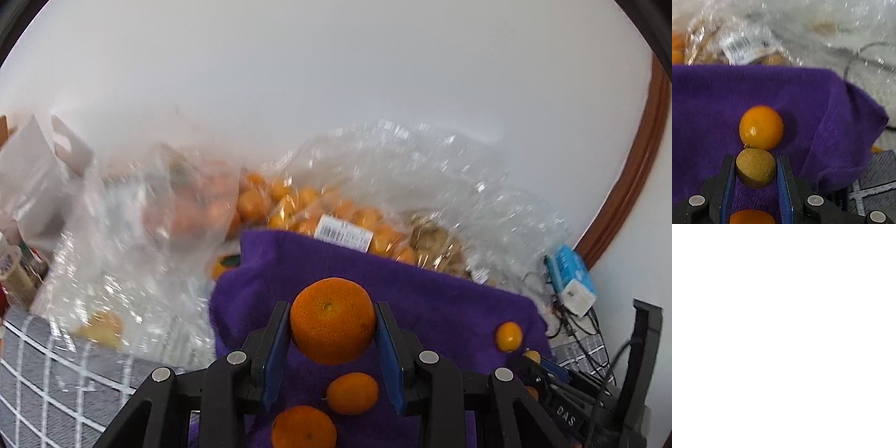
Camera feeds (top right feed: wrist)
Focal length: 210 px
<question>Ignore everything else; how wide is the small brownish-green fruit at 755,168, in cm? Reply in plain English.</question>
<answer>2.1 centimetres, roughly.</answer>
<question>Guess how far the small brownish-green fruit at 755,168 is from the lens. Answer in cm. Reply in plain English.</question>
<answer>Approximately 10.6 centimetres.</answer>
